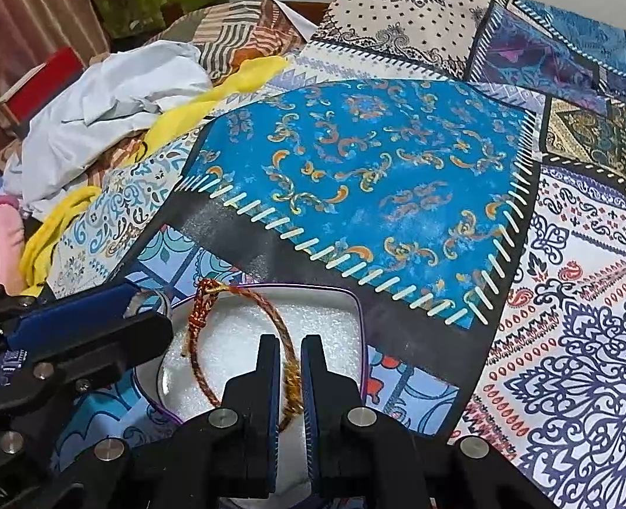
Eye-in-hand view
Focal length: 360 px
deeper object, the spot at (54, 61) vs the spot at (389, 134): spot at (54, 61)
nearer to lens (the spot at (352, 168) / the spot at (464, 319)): spot at (464, 319)
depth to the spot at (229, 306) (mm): 154
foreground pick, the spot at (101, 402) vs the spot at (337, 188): spot at (101, 402)
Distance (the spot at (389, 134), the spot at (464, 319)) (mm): 135
